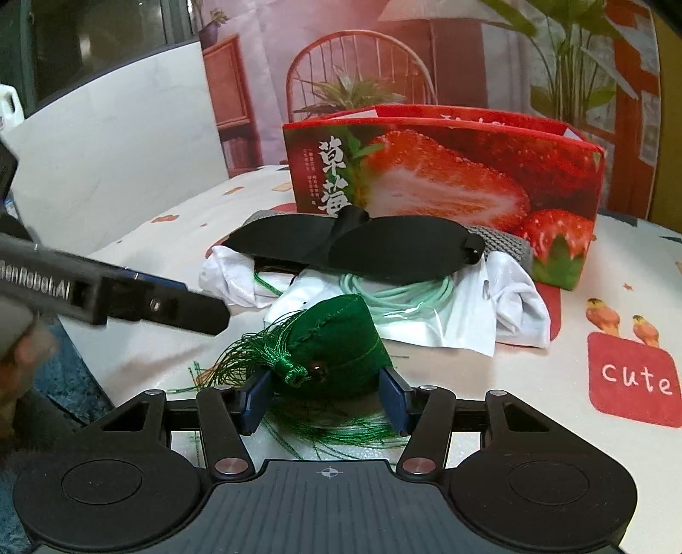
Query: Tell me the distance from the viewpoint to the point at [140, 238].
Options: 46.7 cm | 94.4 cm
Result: 46.7 cm
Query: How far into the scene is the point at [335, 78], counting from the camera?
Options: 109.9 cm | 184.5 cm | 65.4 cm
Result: 65.4 cm
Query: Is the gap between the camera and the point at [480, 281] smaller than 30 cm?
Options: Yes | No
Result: Yes
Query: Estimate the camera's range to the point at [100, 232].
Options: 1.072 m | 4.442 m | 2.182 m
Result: 1.072 m
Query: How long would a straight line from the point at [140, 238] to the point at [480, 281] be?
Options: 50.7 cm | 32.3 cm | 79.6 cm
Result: 50.7 cm
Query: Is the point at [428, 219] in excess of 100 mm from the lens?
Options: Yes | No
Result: Yes
